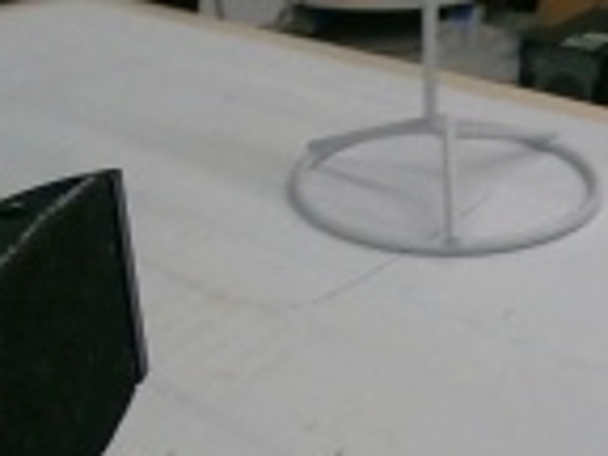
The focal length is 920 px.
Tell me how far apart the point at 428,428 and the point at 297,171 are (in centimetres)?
18.2

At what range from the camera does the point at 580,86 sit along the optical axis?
165.8cm

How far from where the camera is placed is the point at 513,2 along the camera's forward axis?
331.0 centimetres

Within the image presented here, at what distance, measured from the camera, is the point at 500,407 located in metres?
0.270

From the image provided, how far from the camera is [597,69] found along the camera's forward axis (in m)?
1.622

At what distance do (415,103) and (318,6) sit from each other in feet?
8.986

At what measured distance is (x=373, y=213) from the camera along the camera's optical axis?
0.388m

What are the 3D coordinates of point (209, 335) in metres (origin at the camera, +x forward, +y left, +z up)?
(0.316, 0.030, -0.035)

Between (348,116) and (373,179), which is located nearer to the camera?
(373,179)

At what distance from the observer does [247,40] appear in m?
0.636

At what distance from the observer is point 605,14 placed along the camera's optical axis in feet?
6.065

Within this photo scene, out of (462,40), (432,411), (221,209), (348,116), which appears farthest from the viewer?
(462,40)

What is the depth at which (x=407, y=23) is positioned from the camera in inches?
126.37

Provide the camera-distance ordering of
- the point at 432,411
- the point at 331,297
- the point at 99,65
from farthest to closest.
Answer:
1. the point at 99,65
2. the point at 331,297
3. the point at 432,411

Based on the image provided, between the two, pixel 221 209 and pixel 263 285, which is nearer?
pixel 263 285

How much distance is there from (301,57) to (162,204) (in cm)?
22.2

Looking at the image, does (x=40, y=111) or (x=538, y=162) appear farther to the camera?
(x=40, y=111)

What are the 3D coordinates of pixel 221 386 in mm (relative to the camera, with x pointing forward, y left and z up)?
(290, 23, -48)

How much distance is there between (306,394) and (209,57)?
364 mm

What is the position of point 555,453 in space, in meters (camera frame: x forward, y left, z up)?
(0.251, -0.070, -0.063)

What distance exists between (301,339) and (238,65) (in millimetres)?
310

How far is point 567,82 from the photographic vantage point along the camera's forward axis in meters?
1.675

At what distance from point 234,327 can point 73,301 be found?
0.774ft
